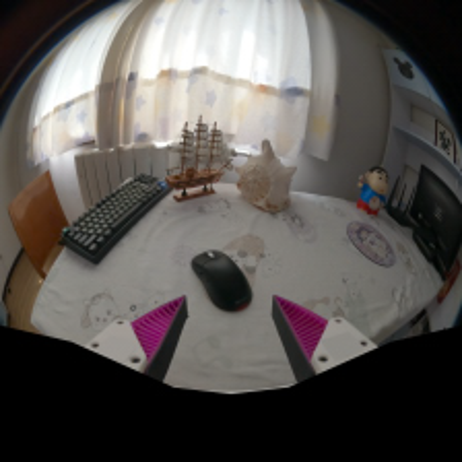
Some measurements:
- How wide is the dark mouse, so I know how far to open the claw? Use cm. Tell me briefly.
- I'd put it at 5.7 cm.
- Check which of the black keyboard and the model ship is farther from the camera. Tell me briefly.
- The model ship is farther.
